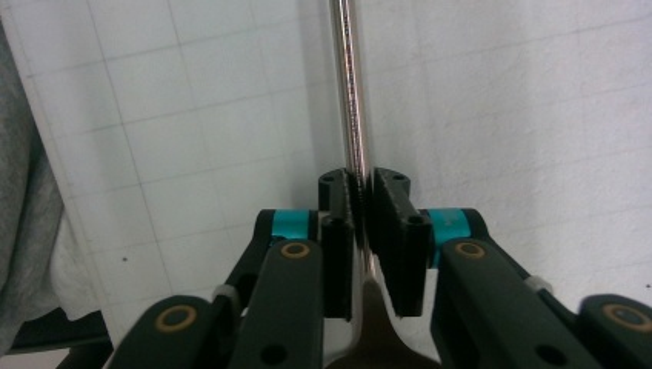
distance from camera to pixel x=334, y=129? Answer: 10.4 cm
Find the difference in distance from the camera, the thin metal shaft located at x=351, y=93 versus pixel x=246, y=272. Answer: 3.3 cm
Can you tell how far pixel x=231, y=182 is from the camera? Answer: 10.8 cm
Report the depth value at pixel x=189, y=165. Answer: 10.7 cm
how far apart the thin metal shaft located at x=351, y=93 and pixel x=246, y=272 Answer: 6.1 cm
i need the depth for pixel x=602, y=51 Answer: 10.0 cm
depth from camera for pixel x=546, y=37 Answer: 9.9 cm
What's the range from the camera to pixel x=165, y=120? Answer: 10.5 cm
